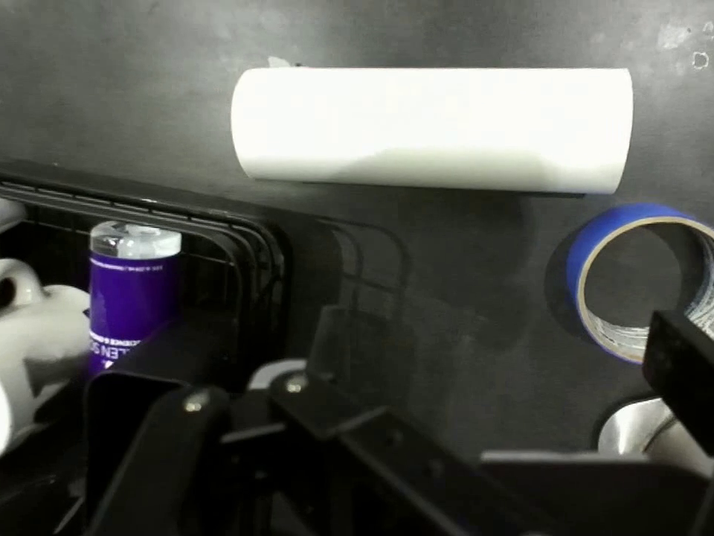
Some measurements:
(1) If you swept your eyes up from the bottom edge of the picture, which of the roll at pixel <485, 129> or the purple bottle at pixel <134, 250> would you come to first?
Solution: the purple bottle
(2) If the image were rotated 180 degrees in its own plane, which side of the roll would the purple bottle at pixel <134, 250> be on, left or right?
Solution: right
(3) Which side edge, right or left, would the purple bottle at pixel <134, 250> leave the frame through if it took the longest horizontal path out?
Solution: right
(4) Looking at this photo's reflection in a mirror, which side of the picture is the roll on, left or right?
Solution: left
